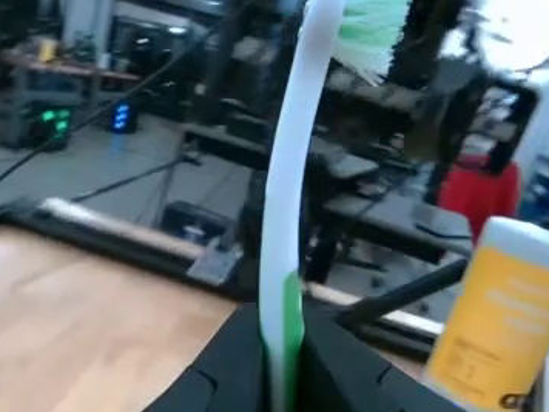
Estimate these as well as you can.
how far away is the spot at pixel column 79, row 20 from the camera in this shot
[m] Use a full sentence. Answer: The distance from the camera to the spot at pixel column 79, row 20 is 5.112 m.
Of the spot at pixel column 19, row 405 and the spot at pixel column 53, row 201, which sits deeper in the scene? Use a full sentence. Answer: Out of the spot at pixel column 19, row 405 and the spot at pixel column 53, row 201, the one further from the camera is the spot at pixel column 53, row 201.
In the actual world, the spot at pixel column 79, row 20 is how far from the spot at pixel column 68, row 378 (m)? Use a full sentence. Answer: distance from the spot at pixel column 79, row 20 to the spot at pixel column 68, row 378 is roughly 5.471 m
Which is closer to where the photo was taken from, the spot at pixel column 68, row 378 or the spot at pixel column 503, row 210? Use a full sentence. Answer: Of the two, the spot at pixel column 68, row 378 and the spot at pixel column 503, row 210, the one nearest the camera is the spot at pixel column 68, row 378.
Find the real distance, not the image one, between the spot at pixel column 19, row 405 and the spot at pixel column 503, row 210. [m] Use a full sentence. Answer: Measured point to point, the spot at pixel column 19, row 405 and the spot at pixel column 503, row 210 are 3.358 m apart.
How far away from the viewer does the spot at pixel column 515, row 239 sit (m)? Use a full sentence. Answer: From the lens, the spot at pixel column 515, row 239 is about 0.539 m away.
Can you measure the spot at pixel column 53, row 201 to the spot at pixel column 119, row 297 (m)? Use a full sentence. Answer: The direct distance between the spot at pixel column 53, row 201 and the spot at pixel column 119, row 297 works out to 0.319 m.
